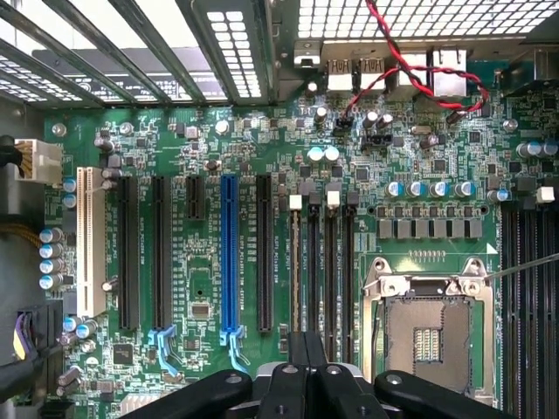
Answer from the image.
* **the socket at pixel (x=428, y=323) depth (from camera):** 0.202 meters
* **the spot at pixel (x=268, y=291) depth (from camera):** 0.204 meters
* **the spot at pixel (x=242, y=181) depth (from camera):** 0.208 meters
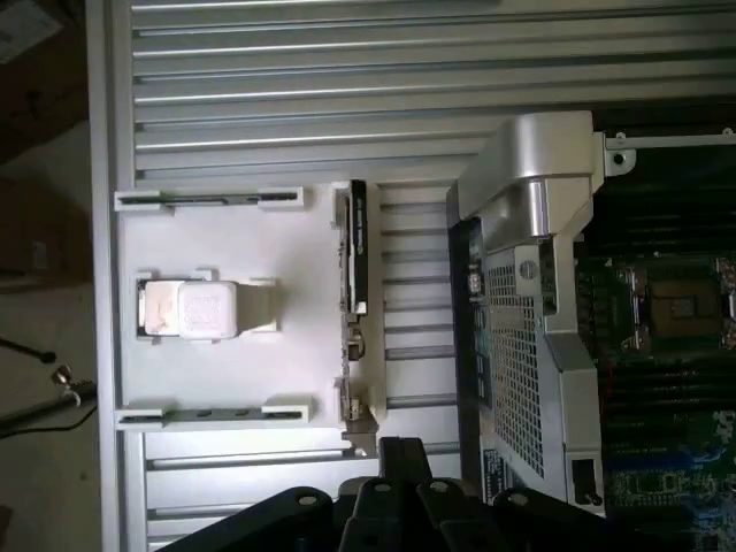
* **the ram at pixel (x=206, y=199) depth (from camera):** 0.346 meters
* **the spot at pixel (x=128, y=435) depth (from camera):** 0.365 meters
* **the spot at pixel (x=588, y=262) depth (from camera):** 0.357 meters
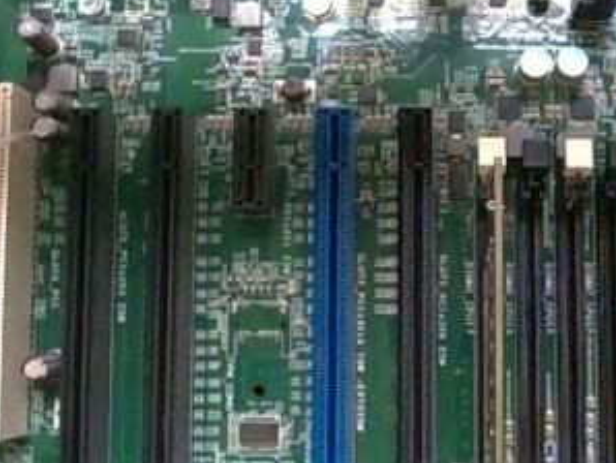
* **the spot at pixel (x=284, y=323) depth (from camera):** 0.209 meters
* **the spot at pixel (x=50, y=131) depth (from camera):** 0.213 meters
* **the spot at pixel (x=443, y=178) depth (from camera):** 0.208 meters
